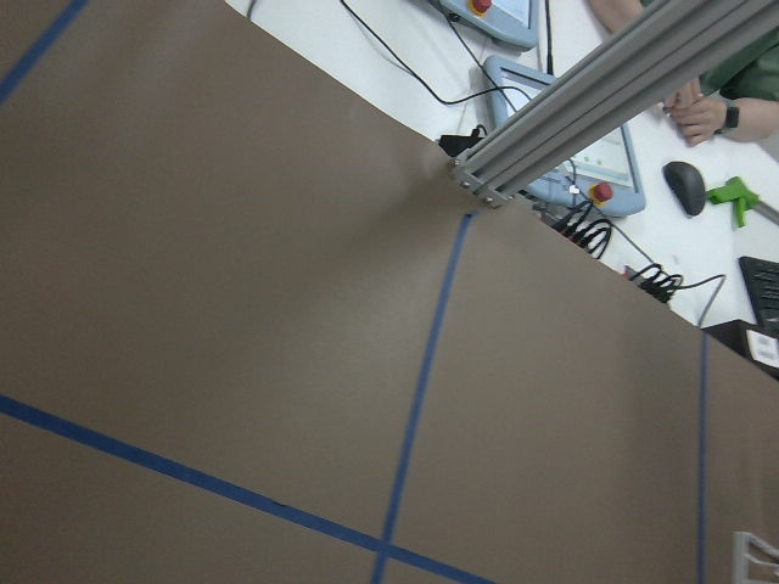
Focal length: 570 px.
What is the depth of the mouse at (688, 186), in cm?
98.2
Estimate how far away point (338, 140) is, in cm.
55.7
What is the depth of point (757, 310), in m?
0.934
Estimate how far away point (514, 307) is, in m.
0.590
